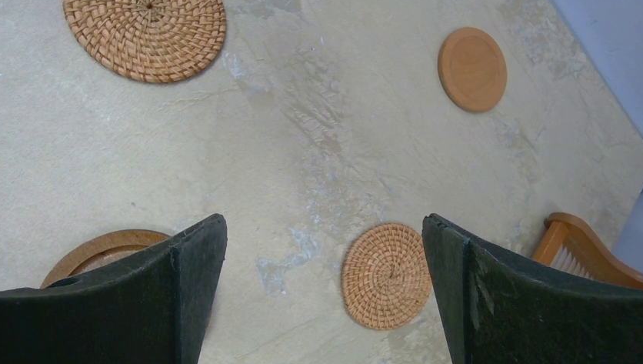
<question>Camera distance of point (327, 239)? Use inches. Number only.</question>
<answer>11.6</answer>
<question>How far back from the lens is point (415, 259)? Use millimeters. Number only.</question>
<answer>319</answer>
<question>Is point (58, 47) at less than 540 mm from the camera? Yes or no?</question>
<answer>Yes</answer>
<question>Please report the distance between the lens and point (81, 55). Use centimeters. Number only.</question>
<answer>23.8</answer>
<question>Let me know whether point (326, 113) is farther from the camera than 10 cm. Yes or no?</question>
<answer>Yes</answer>
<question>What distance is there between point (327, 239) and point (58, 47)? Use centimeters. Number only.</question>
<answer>24.5</answer>
